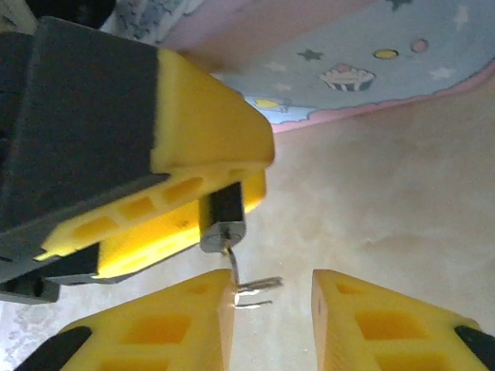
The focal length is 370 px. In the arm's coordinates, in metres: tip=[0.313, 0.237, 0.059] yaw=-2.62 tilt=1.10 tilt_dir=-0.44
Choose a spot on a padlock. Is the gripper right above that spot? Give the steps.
Padlock: at (222, 218)
Where the gripper would land: (382, 288)
Offset right in the picture ≈ -0.019 m
Offset up in the picture ≈ 0.020 m
Picture right, in the arm's axes = (cos(yaw), sin(yaw)) = (cos(-2.62), sin(-2.62)) = (-0.867, -0.498)
Picture up, in the arm's axes = (-sin(yaw), cos(yaw)) = (0.498, -0.867)
Move = offset right · picture right + offset up · picture up = -0.019 · (-0.867, -0.498) + 0.020 · (0.498, -0.867) = (0.026, -0.008) m
New position = tip + move = (0.313, 0.237) + (0.026, -0.008) = (0.339, 0.229) m
Length of the move = √(0.026² + (-0.008)²) = 0.027 m
Lined up (within 0.02 m)? 0.027 ≥ 0.02, so no
